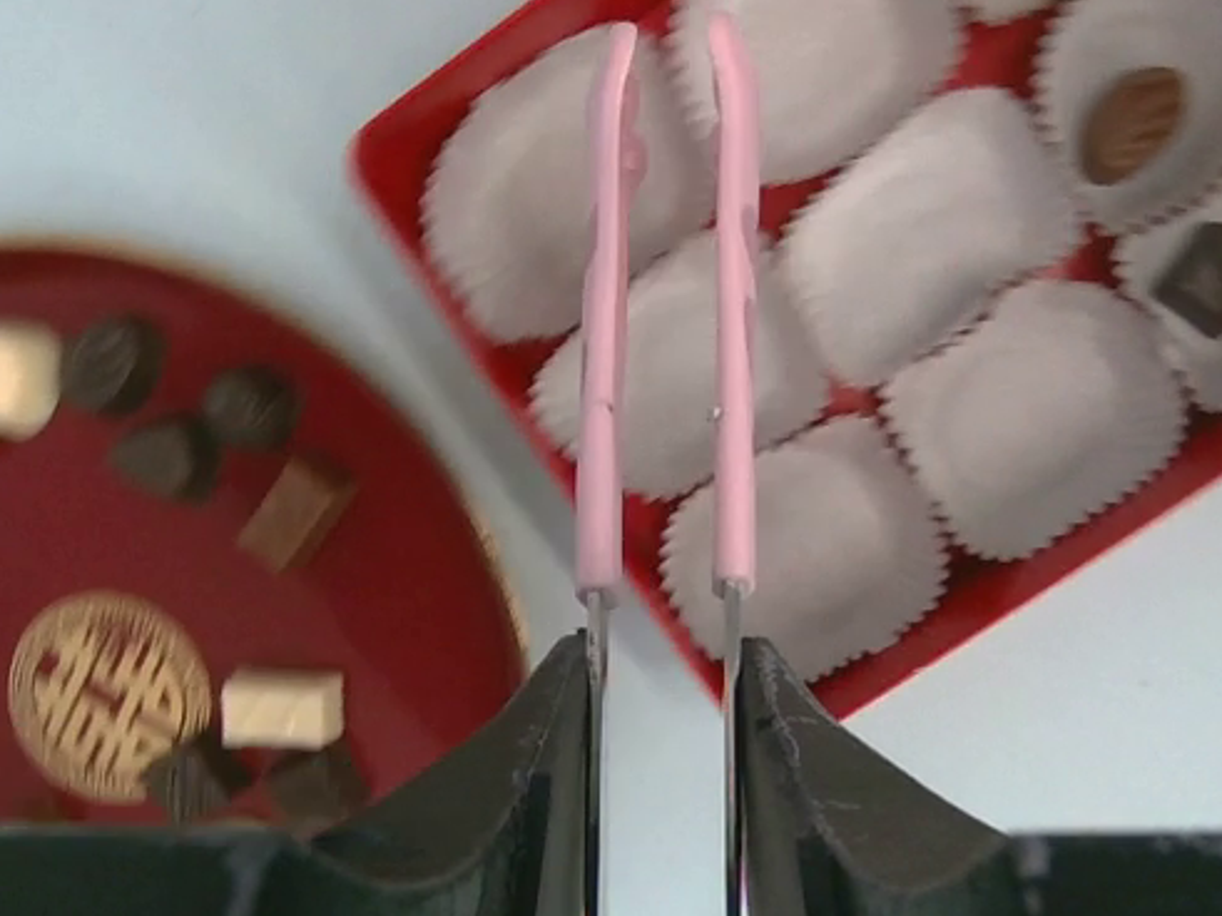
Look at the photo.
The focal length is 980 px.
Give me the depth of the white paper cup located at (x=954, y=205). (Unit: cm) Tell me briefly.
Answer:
28.9 centimeters.
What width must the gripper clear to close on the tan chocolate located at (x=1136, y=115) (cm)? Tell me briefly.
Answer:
Best guess: 2.3 centimeters.
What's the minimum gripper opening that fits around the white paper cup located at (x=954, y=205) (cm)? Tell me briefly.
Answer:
Somewhere near 5.6 centimeters.
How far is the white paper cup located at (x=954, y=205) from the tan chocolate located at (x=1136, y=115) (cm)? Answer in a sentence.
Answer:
I get 5.7 centimeters.
